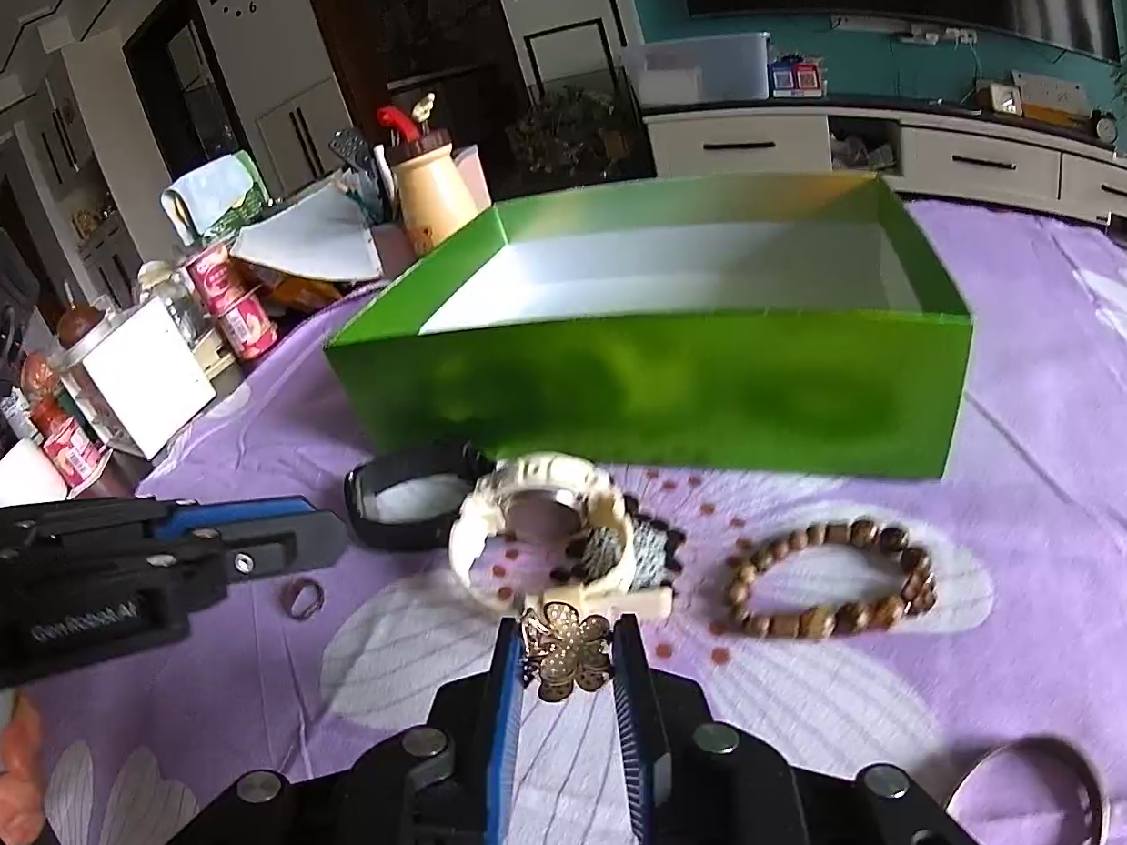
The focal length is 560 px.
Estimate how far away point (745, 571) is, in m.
0.18
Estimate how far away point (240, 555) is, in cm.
13.7
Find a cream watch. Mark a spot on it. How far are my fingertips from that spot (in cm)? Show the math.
Where the fingertips would meet: pixel (576, 645), depth: about 12.9 cm
Cream watch: pixel (537, 497), depth: about 19.7 cm
Forward = object depth - fingertip depth = 19.7 - 12.9 = 6.8 cm
Right of the fingertips: about -1.3 cm
Down from the fingertips: about -3.5 cm
Distance = sqrt(forward^2 + right^2 + down^2) = sqrt(6.8^2 + (-1.3)^2 + (-3.5)^2) = 7.8 cm
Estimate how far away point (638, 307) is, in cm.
35.0
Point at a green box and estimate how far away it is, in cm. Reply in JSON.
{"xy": [719, 320], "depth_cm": 17.7}
